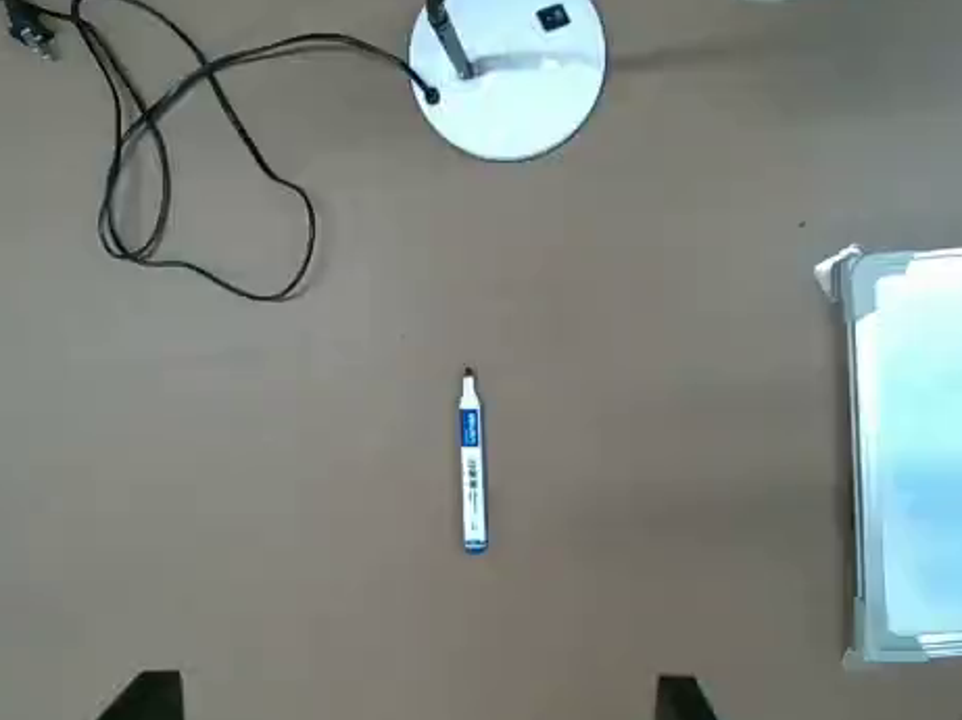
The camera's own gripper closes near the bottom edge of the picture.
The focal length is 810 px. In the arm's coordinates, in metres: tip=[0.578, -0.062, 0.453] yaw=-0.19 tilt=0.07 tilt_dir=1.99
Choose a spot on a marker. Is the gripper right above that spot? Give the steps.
Marker: pixel (470, 458)
Spot straight below the gripper: (490, 449)
Error right in the picture: about -0.014 m
Error up in the picture: about -0.006 m
Picture right, in the arm's axes = (cos(yaw), sin(yaw)) = (cos(-0.19), sin(-0.19)) = (0.982, -0.189)
Picture up, in the arm's axes = (-sin(yaw), cos(yaw)) = (0.189, 0.982)
Move = error right * picture right + error up * picture up = -0.014 * (0.982, -0.189) + (-0.006) * (0.189, 0.982) = (-0.015, -0.003) m
Target = tip + move = (0.578, -0.062) + (-0.015, -0.003) = (0.563, -0.065) m
Distance to move = sqrt((-0.015)^2 + (-0.003)^2) = 0.015 m
Lined up (within 0.02 m)? 0.015 < 0.02, so yes
